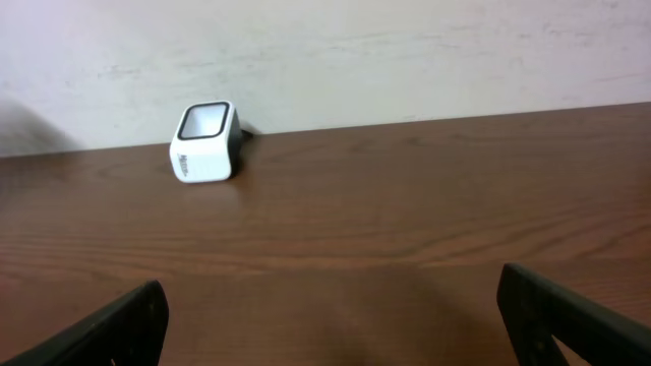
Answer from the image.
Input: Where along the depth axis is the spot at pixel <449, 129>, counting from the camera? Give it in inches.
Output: 22.2
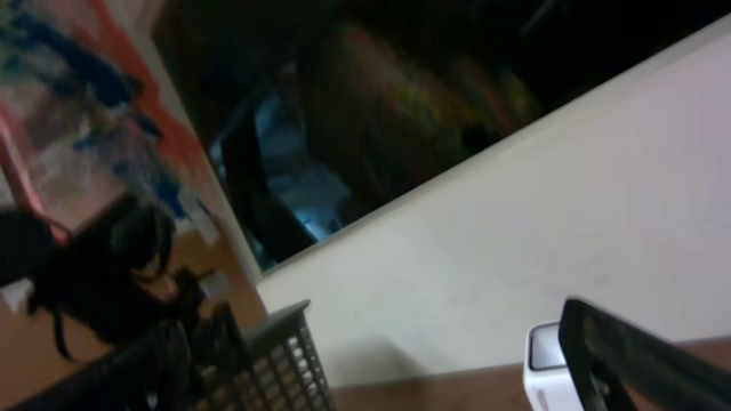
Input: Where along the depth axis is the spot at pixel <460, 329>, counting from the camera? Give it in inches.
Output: 28.4
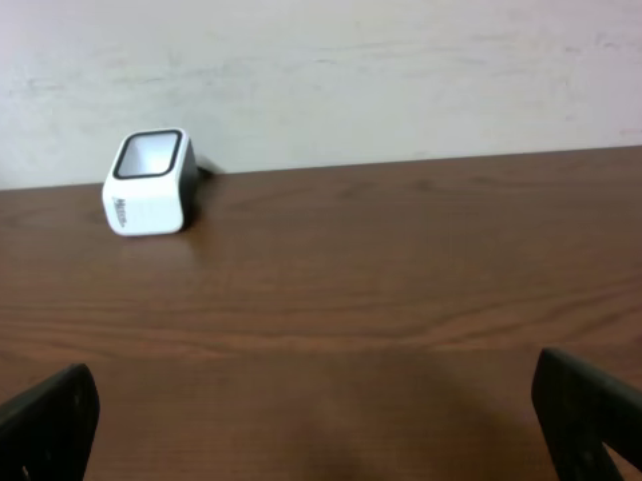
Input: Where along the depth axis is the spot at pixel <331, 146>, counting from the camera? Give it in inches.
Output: 23.2
